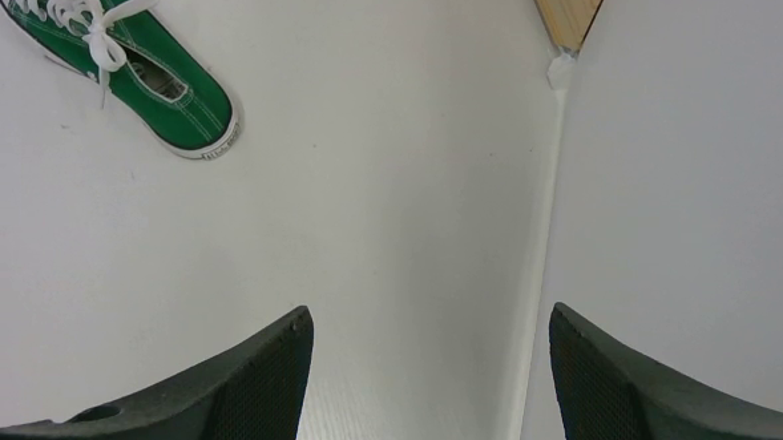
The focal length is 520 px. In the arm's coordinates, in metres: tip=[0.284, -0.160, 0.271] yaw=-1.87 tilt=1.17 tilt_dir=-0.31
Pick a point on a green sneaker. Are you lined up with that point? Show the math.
Green sneaker: at (89, 25)
Spot straight below the gripper: (420, 373)
Error right in the picture ≈ -0.242 m
Error up in the picture ≈ 0.239 m
Picture right, in the arm's axes = (cos(yaw), sin(yaw)) = (cos(-1.87), sin(-1.87)) = (-0.295, -0.956)
Picture up, in the arm's axes = (-sin(yaw), cos(yaw)) = (0.956, -0.295)
Move = error right × picture right + error up × picture up = -0.242 × (-0.295, -0.956) + 0.239 × (0.956, -0.295) = (0.300, 0.161) m
New position = tip + move = (0.284, -0.160) + (0.300, 0.161) = (0.584, 0.001) m
Length of the move = √(0.300² + 0.161²) = 0.340 m
Lined up (within 0.02 m)? 0.340 ≥ 0.02, so no
